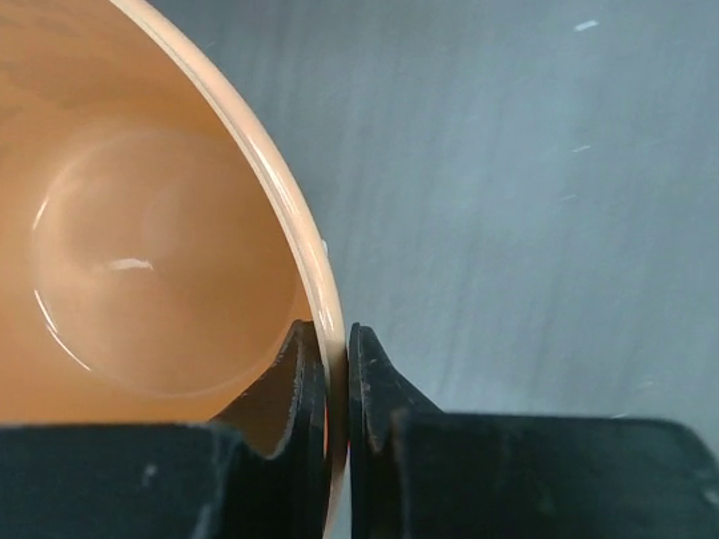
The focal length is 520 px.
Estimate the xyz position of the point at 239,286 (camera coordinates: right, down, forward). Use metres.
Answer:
(-0.044, 0.006, 0.192)

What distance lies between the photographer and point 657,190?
1.202 ft

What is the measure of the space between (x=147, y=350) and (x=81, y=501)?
0.18m

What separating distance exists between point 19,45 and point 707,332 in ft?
1.43

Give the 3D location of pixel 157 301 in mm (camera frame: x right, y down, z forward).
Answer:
(-76, 12, 195)

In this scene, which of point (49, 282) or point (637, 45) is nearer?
point (49, 282)

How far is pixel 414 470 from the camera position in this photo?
0.04m

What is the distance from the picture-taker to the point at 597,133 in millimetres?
360

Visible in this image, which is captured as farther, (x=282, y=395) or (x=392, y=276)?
(x=392, y=276)

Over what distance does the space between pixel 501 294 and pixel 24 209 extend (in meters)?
0.29

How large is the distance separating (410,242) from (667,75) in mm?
206

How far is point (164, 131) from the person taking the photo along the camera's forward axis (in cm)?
18.4

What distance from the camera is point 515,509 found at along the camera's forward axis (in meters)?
0.03

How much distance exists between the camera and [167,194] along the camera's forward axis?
0.19 m

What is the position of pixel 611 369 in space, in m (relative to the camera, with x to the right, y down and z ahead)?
(0.185, 0.073, 0.385)

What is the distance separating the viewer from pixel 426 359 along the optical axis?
1.251ft

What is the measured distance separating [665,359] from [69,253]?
390mm

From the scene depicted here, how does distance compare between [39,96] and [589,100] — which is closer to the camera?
[39,96]

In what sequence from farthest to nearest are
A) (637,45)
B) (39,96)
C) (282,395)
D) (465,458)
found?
1. (637,45)
2. (39,96)
3. (282,395)
4. (465,458)

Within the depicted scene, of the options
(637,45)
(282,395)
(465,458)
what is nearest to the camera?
(465,458)

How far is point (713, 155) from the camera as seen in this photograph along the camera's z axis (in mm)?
363

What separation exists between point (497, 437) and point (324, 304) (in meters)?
0.08

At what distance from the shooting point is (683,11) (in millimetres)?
349
